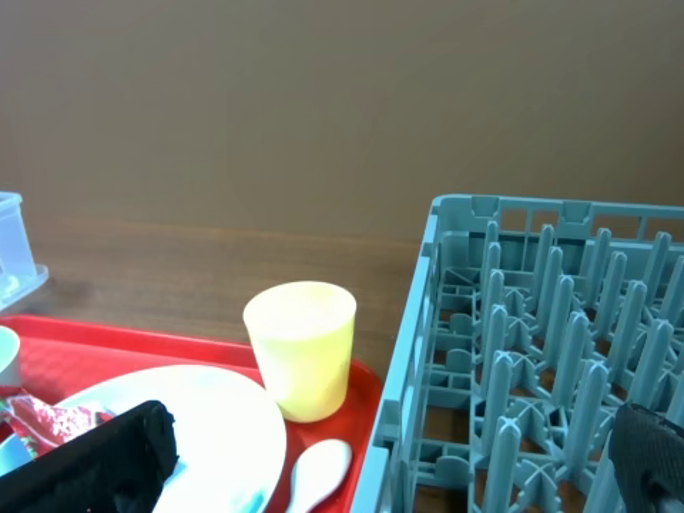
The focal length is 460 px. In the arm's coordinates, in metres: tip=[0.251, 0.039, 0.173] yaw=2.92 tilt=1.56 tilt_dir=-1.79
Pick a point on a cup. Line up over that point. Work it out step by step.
Cup: at (301, 349)
Going straight down, the gripper lands: below the picture
Error right in the picture ≈ -0.059 m
Error up in the picture ≈ 0.170 m
Picture right, in the arm's axes = (cos(yaw), sin(yaw)) = (cos(2.92), sin(2.92)) = (-0.976, 0.220)
Picture up, in the arm's axes = (-sin(yaw), cos(yaw)) = (-0.220, -0.976)
Move = error right × picture right + error up × picture up = -0.059 × (-0.976, 0.220) + 0.170 × (-0.220, -0.976) = (0.020, -0.179) m
Goal = tip + move = (0.251, 0.039) + (0.020, -0.179) = (0.271, -0.140) m
Length of the move = √(0.020² + (-0.179)²) = 0.180 m
Already lined up (within 0.02 m)? 0.180 ≥ 0.02, so no
